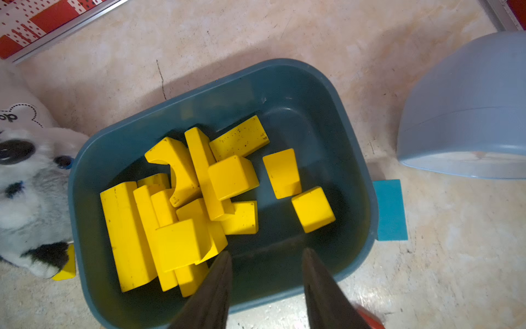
<question>does the tool need to go right to center on the dome at column 466, row 114
Answer yes or no.</question>
<answer>yes</answer>
<question>From the wrist camera's point of view, how high or low is the dome at column 466, row 114 relative to the gripper's aim?</question>
<answer>up: 6.2 centimetres</answer>
<question>Along the gripper's forward direction, how far do the fingertips have left to the dome at column 466, row 114?</question>
<answer>4.9 centimetres</answer>
